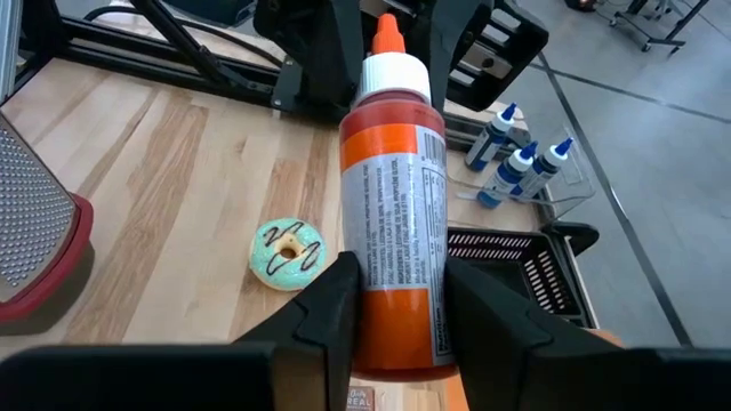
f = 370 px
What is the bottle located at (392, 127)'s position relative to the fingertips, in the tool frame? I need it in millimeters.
left: 3, up: 40 and forward: 10

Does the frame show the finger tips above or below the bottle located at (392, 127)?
below

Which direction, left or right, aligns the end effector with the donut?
left

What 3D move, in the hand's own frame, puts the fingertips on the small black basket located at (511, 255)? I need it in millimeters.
right: 181, down: 176 and forward: 343

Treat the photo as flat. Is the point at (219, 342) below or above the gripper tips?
below

